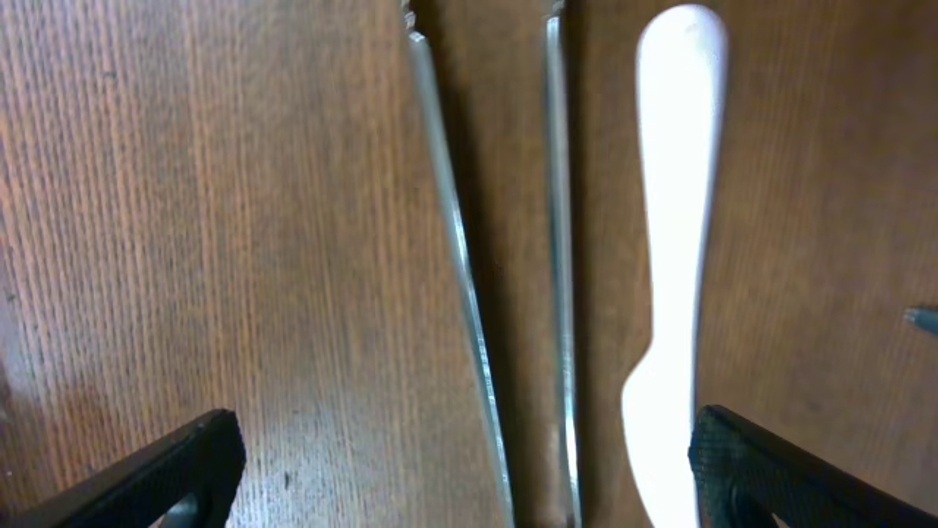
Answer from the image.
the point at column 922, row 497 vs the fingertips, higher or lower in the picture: lower
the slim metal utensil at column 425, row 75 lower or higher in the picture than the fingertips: higher
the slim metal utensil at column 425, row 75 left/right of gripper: left
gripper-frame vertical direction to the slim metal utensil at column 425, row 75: up
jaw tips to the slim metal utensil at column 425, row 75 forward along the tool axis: 0.064 m
